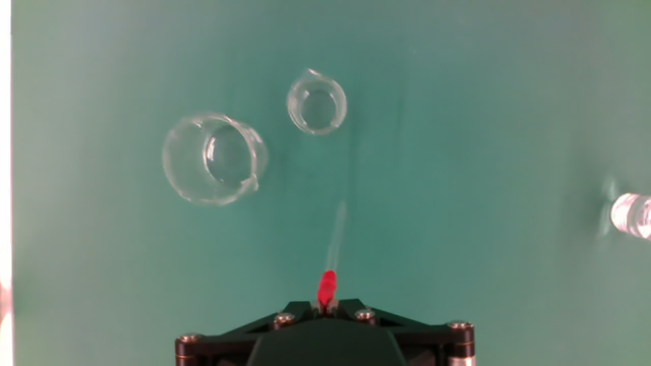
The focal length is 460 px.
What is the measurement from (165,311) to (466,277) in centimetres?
36.9

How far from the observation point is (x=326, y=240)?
0.552 meters

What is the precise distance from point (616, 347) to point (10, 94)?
0.790 metres

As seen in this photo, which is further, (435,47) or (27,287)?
(27,287)

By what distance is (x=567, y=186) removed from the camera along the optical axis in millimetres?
541

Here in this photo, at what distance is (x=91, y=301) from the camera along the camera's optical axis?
56.5cm

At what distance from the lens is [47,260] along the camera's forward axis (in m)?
0.560

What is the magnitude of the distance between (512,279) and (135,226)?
45.7cm

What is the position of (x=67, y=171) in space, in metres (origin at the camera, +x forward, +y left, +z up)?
(0.546, 0.310, 0.022)

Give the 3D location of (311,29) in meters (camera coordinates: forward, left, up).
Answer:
(0.523, 0.020, 0.181)

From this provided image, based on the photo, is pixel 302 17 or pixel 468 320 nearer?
pixel 302 17

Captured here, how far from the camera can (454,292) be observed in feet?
1.832

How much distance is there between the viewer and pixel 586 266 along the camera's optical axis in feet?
1.815

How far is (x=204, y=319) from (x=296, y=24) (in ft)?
1.208

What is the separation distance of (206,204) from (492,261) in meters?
0.349

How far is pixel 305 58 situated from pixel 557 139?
12.07 inches

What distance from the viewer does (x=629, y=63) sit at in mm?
524

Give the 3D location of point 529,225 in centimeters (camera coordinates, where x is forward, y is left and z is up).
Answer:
(54.7, -23.7, -4.2)

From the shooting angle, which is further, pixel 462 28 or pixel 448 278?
pixel 448 278

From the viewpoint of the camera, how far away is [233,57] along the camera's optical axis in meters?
0.528

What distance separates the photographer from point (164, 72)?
1.744 feet
